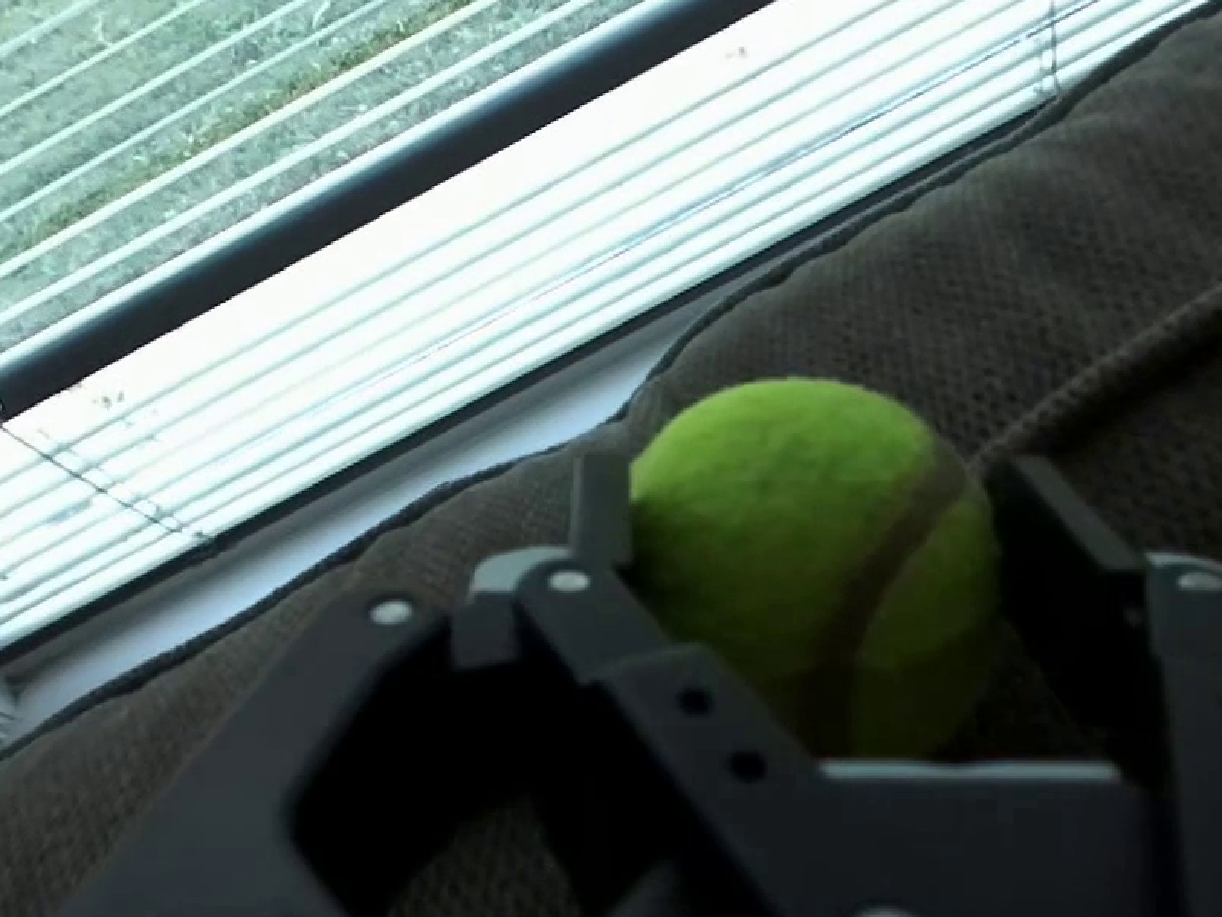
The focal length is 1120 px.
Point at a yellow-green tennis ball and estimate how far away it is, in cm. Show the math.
Location: (804, 578)
Endpoints: (669, 421), (985, 682)
Apparent span = sqrt((985 - 669)**2 + (682 - 421)**2) = 410 px
True span ~ 5.8 cm
Distance = focal length * true span / apparent span = 1120 * 5.8 / 410 = 15.8 cm
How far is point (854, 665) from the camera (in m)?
0.149
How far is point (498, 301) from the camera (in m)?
0.574
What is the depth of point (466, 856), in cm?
17.2
